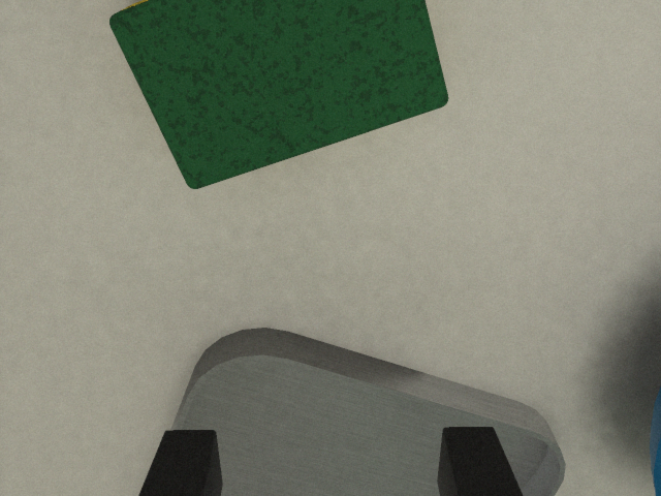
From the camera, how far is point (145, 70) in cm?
19.2

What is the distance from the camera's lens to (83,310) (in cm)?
26.5

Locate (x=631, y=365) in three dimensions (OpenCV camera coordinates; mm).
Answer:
(142, 55, 291)

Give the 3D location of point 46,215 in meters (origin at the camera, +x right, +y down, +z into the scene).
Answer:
(-0.112, -0.013, 0.243)

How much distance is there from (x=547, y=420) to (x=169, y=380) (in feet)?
0.605

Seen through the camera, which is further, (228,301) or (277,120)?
(228,301)

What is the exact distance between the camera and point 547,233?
0.256 m

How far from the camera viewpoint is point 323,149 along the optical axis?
9.24 inches

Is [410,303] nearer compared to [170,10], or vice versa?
[170,10]

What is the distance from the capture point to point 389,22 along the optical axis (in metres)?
0.188

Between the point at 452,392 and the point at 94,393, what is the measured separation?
0.166m

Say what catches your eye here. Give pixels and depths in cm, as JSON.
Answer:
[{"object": "sponge", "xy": [276, 75], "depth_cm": 19.5}]

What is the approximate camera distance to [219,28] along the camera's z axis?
0.187 m

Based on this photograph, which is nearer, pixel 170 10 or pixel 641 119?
pixel 170 10

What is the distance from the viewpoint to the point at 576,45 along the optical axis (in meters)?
0.220

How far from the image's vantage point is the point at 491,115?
23.1cm

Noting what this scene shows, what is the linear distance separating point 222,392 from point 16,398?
96 millimetres

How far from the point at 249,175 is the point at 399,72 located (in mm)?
73
